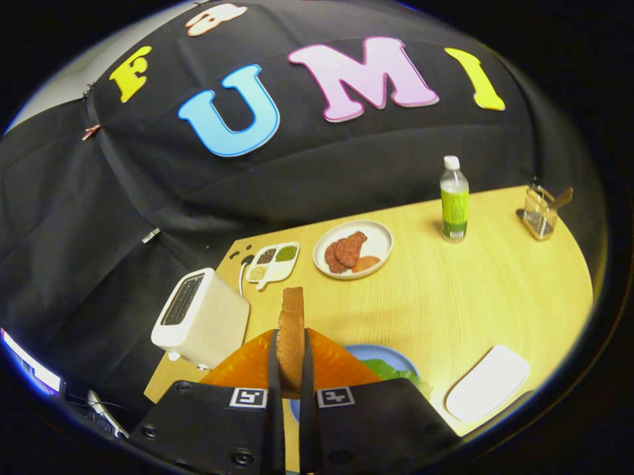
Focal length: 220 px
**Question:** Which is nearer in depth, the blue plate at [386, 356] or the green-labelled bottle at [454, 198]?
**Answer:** blue plate

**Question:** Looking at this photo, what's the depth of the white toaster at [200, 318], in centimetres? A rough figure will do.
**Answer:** 32

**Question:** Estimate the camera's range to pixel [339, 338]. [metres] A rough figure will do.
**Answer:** 0.36

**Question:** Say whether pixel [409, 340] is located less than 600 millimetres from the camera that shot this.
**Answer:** yes

